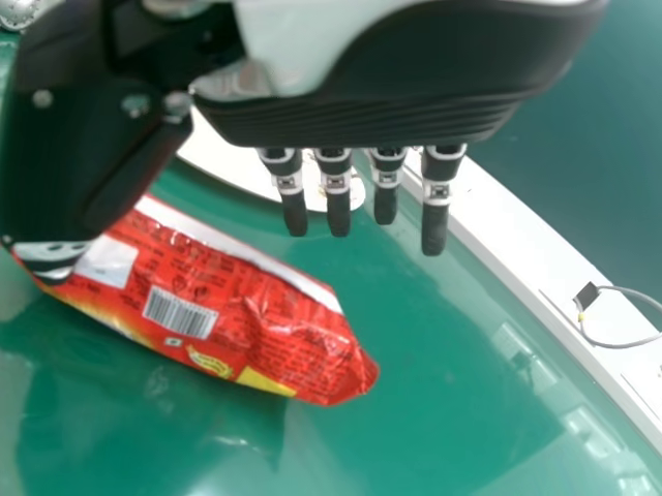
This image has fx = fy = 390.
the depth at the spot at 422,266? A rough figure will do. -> approx. 35cm
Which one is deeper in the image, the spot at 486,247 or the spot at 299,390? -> the spot at 486,247
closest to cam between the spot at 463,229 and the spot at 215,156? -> the spot at 215,156
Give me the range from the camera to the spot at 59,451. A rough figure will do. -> approx. 10cm
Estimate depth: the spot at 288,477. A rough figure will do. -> approx. 14cm
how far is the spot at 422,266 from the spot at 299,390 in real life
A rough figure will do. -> approx. 22cm
